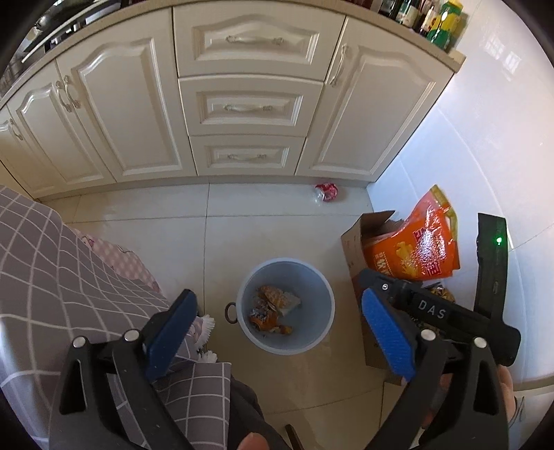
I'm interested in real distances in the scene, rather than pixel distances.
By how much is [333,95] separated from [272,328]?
0.775 metres

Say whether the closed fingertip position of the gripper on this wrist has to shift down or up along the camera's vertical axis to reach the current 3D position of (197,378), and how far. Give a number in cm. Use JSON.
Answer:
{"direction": "down", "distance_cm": 14.0}

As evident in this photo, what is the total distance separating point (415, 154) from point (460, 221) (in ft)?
1.062

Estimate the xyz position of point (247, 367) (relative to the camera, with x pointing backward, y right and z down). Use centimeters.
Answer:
(-63.4, -11.1, 47.7)

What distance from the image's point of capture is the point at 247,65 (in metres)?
0.422

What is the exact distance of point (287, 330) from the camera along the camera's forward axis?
67.9cm

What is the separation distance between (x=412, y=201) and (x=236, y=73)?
757 mm

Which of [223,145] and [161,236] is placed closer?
[223,145]

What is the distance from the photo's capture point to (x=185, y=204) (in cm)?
85.4

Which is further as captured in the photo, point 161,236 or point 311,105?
point 161,236

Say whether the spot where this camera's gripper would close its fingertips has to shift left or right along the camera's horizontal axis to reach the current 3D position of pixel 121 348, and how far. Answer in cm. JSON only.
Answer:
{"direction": "left", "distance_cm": 5.8}

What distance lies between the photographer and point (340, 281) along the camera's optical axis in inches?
32.41

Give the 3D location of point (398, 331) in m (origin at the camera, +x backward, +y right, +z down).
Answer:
(-0.071, 0.049, 0.041)

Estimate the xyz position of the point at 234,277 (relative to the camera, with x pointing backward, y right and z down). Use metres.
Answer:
(-0.767, -0.165, 0.168)

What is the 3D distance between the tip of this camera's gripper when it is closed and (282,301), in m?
0.602

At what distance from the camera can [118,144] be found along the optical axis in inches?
22.45

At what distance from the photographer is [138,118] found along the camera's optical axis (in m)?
0.504

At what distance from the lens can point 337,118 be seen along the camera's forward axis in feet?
2.004

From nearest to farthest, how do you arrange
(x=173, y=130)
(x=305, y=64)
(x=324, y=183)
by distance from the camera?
1. (x=305, y=64)
2. (x=173, y=130)
3. (x=324, y=183)

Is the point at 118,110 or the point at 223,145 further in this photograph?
the point at 223,145

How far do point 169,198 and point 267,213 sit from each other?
44.3cm

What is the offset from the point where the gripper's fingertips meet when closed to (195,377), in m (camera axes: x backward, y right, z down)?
(-0.068, -0.100, 0.140)

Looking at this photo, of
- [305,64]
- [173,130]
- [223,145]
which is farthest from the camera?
[223,145]

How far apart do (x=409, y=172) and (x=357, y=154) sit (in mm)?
227

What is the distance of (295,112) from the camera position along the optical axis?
0.587 m

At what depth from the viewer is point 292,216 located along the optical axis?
909mm

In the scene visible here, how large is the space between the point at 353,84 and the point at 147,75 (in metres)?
0.583
